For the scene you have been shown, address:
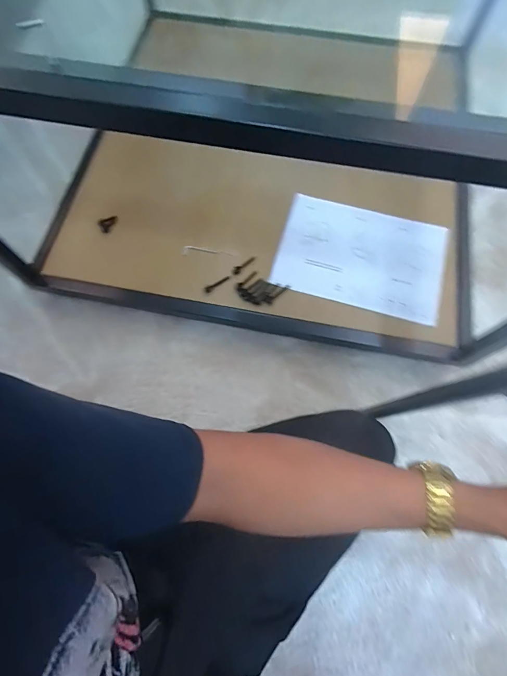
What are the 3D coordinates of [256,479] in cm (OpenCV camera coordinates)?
(0.3, 12.9, 32.9)

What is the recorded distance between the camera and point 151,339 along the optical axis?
679mm

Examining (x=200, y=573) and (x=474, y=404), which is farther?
(x=474, y=404)

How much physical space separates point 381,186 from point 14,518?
753mm

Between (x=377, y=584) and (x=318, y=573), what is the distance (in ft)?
0.422

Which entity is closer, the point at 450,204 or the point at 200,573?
the point at 200,573

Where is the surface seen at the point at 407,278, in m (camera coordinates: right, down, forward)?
(0.279, -0.107, 0.653)

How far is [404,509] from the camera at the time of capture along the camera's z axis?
31.0 cm

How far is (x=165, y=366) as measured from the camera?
663 mm

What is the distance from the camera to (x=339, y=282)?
0.645 metres

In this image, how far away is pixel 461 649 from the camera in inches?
20.15

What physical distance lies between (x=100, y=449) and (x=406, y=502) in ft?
0.861

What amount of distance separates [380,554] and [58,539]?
47.5 cm

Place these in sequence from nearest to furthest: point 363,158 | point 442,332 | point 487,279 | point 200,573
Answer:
point 363,158, point 200,573, point 442,332, point 487,279

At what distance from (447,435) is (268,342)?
1.138ft

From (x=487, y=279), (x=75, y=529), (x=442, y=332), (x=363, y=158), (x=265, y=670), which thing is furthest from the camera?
(x=487, y=279)

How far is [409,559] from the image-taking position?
21.90 inches

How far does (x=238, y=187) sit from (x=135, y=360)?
1.230ft

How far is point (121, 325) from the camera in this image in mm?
686

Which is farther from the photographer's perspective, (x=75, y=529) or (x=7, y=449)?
(x=75, y=529)

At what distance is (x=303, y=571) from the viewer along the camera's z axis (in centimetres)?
47.3

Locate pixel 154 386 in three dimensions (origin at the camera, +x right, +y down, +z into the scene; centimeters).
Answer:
(-17.9, 8.7, 65.1)

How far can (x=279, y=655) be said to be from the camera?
20.00 inches
